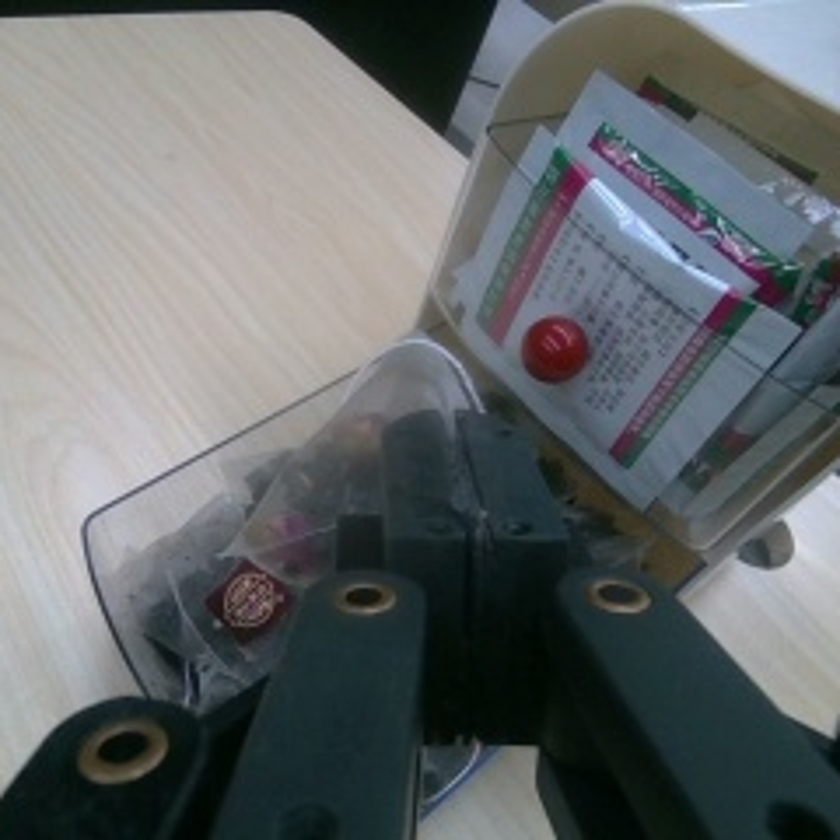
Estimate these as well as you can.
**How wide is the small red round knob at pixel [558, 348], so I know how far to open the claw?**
Around 16 mm, I'd say.

